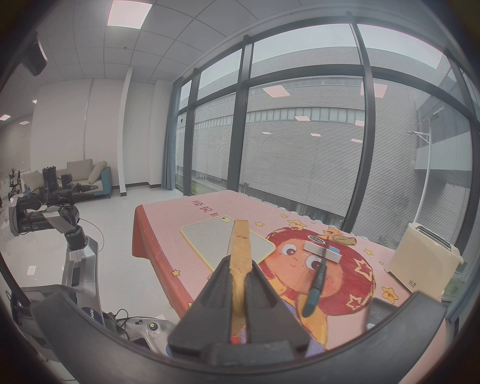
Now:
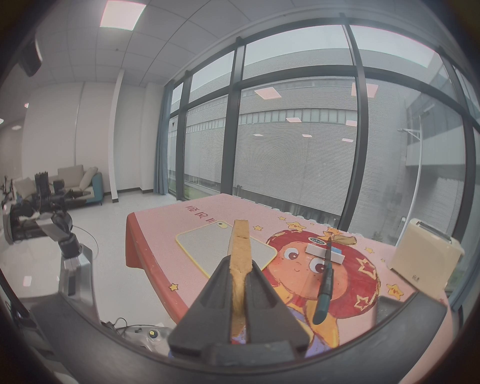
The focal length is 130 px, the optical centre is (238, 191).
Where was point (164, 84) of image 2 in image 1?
[173, 81]
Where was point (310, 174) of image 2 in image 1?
[316, 174]
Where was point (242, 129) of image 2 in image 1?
[250, 126]
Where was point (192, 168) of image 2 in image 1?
[199, 164]
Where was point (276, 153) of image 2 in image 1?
[282, 151]
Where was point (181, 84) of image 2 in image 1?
[190, 81]
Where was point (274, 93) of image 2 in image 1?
[282, 91]
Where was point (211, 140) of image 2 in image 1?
[218, 137]
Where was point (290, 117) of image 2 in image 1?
[299, 116]
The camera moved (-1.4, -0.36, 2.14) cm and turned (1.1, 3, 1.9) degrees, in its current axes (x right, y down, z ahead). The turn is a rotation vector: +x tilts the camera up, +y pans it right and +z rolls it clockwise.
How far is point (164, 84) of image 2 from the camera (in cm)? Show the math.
Same point in image 1: (173, 81)
Lens distortion: too large to triangulate
Depth by eye ~ 247.6 cm
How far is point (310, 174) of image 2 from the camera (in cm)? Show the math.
Same point in image 1: (316, 174)
Lens distortion: too large to triangulate
Depth by eye ~ 120.4 cm
